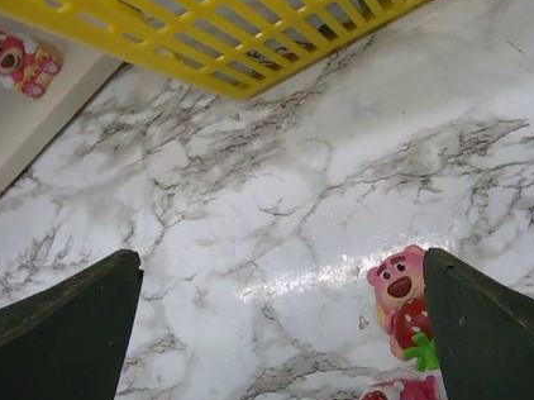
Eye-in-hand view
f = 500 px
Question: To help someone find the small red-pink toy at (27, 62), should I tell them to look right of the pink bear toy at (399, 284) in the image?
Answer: No.

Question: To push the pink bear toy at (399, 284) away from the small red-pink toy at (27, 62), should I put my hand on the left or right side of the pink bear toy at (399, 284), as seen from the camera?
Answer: Left.

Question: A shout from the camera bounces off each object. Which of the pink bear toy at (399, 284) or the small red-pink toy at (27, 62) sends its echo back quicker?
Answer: The pink bear toy.

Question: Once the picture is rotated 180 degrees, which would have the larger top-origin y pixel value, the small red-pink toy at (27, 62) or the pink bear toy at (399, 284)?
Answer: The small red-pink toy.

